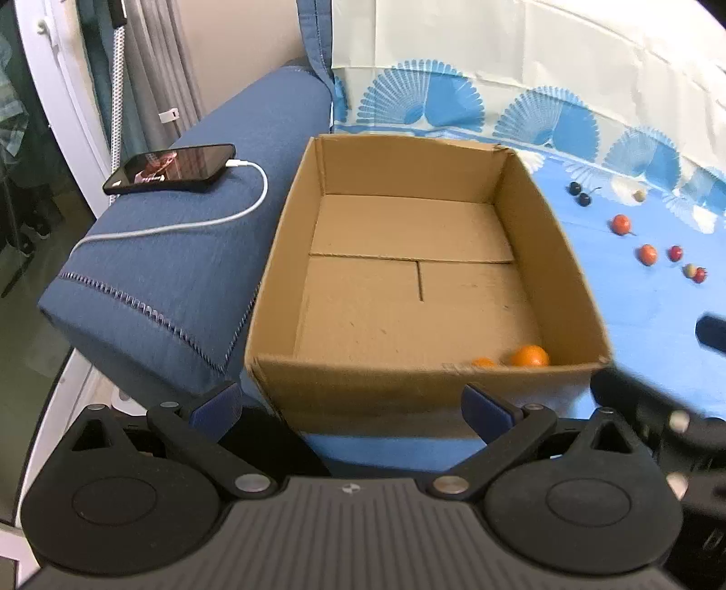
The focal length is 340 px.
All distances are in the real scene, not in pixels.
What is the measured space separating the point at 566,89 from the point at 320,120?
53.9 centimetres

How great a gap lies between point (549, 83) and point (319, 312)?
679 millimetres

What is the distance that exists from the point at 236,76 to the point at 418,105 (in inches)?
22.85

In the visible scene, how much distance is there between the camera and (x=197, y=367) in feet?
0.85

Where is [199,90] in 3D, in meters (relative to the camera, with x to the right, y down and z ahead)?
(-0.486, -0.670, 0.827)

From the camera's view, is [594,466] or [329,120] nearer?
[594,466]

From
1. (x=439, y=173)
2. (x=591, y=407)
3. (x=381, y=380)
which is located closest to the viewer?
(x=381, y=380)

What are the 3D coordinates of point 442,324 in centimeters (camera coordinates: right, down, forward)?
(9.5, 2.2, 35.7)

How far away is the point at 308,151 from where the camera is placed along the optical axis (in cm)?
39.7

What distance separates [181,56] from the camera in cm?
69.4

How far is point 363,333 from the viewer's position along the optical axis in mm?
351

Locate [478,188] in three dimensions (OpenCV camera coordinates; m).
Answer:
(0.186, -0.173, 0.461)

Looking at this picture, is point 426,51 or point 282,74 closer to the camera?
point 426,51

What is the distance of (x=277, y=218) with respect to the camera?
0.38 m

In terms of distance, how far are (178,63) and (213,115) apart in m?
0.55

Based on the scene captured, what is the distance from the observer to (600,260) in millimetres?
440

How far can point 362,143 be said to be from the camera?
426 millimetres

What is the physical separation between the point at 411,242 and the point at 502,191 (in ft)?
0.54

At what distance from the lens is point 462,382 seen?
0.722 feet

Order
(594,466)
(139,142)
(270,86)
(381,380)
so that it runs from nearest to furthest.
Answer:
1. (594,466)
2. (381,380)
3. (270,86)
4. (139,142)

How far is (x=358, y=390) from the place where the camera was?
23.8cm

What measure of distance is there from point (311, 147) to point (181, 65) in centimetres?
72.5

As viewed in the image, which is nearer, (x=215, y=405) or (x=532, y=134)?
(x=215, y=405)
